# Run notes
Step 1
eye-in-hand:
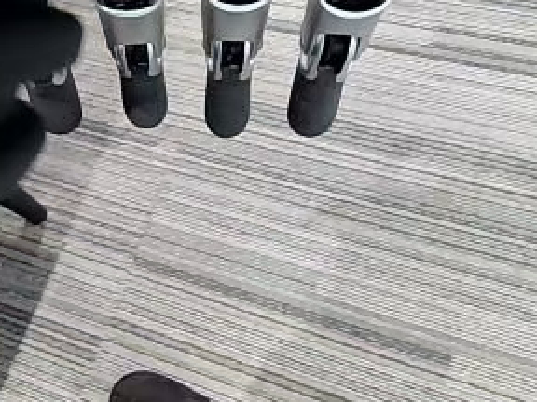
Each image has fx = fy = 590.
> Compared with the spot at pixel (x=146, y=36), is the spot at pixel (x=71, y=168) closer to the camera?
Nope.
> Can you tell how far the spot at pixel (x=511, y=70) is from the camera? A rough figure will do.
0.68 m.
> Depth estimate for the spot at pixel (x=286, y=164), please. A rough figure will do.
0.66 m.
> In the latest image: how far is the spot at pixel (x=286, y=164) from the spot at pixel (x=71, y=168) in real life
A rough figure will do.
0.25 m.
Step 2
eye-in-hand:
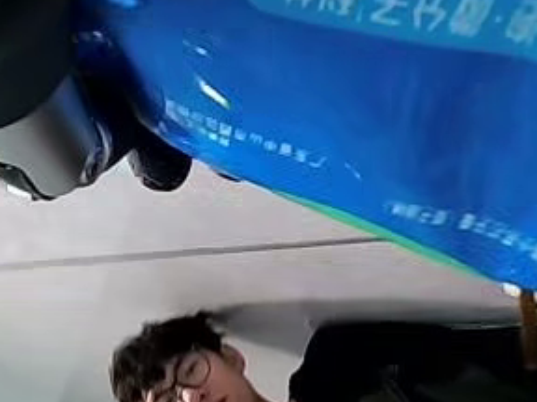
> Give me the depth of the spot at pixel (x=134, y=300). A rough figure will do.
0.89 m.
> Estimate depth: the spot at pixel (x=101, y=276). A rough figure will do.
0.86 m.
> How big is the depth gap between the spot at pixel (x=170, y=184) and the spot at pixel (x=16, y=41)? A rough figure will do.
0.06 m.
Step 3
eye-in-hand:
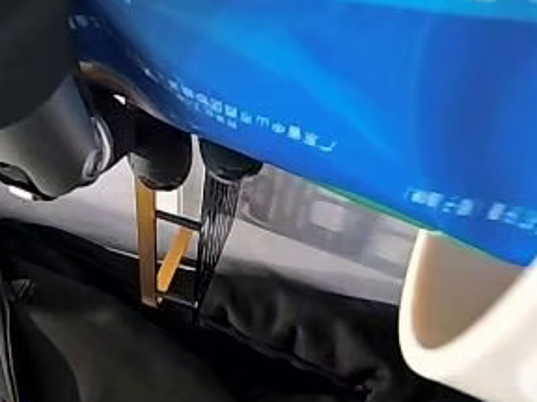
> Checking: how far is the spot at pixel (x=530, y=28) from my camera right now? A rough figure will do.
0.08 m.
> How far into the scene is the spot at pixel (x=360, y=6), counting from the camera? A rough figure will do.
0.09 m.
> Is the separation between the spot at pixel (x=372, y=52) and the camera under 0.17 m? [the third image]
Yep.
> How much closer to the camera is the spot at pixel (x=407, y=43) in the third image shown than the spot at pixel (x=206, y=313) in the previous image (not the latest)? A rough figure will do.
0.79 m.
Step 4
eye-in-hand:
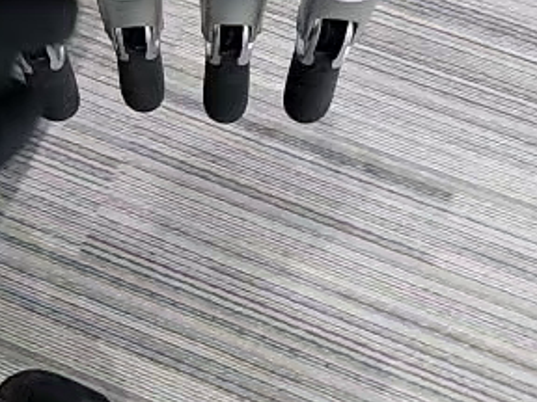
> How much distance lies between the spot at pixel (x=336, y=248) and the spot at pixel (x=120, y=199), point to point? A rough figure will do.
0.22 m.
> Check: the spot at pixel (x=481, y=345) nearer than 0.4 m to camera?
Nope.
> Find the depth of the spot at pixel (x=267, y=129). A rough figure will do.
0.62 m.
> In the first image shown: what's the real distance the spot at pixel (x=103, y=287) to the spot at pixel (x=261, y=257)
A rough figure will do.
0.18 m.
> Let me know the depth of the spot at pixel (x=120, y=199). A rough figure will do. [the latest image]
0.58 m.
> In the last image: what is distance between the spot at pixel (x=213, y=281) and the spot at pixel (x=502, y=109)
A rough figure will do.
0.36 m.
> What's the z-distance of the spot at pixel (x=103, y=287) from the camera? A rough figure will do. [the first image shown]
0.62 m.
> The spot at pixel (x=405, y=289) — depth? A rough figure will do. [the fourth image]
0.59 m.
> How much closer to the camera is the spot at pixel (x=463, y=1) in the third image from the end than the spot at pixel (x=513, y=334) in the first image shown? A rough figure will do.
0.48 m.
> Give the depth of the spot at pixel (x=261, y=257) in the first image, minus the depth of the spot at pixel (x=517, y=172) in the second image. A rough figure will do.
0.51 m.
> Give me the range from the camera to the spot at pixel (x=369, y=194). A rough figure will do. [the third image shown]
0.09 m.
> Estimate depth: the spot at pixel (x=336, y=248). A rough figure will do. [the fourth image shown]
0.60 m.
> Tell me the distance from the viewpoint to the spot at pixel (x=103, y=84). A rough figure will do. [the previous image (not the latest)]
0.10 m.
